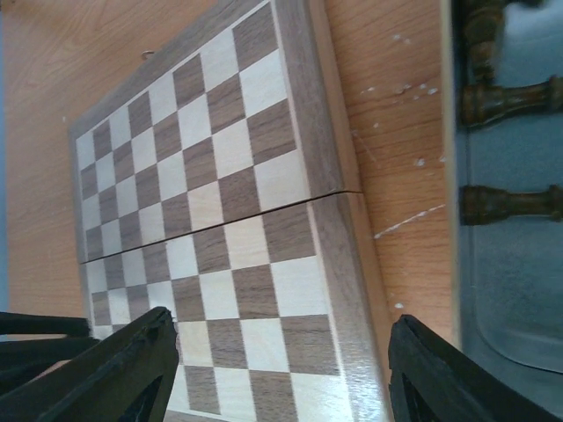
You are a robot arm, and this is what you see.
[request] For this image, determine the depth of the point at x=244, y=106. No need to be exact.
[reply] 206 mm
[request] For this image, determine the depth of the point at x=31, y=132. No need to be exact.
[reply] 477 mm
[request] For this image, determine the depth of the point at x=525, y=331. No need to be exact.
[reply] 141 mm
[request] For this image, determine the depth of the point at x=436, y=404. No need to be exact.
[reply] 67 mm
[request] For this image, determine the depth of the point at x=421, y=24. No need to be exact.
[reply] 170 mm
